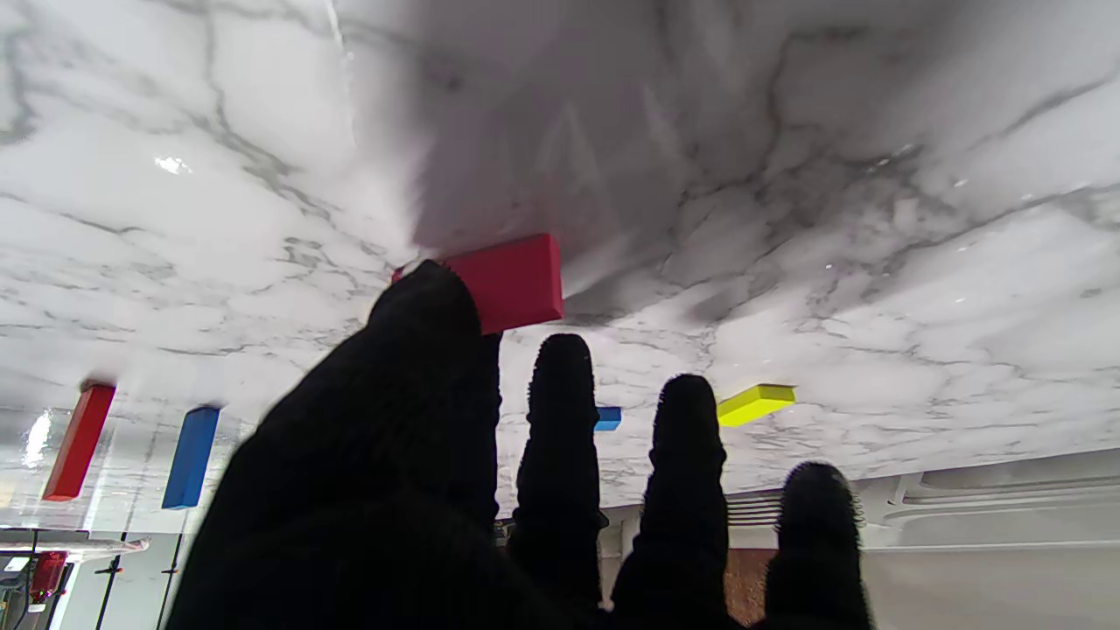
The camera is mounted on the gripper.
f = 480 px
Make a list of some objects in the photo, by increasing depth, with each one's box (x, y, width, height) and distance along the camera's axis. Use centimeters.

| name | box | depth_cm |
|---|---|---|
| red block | [444, 234, 120, 100] | 11.6 |
| red block | [43, 384, 72, 117] | 17.5 |
| blue block | [162, 407, 58, 102] | 20.7 |
| yellow block | [718, 384, 77, 42] | 21.6 |

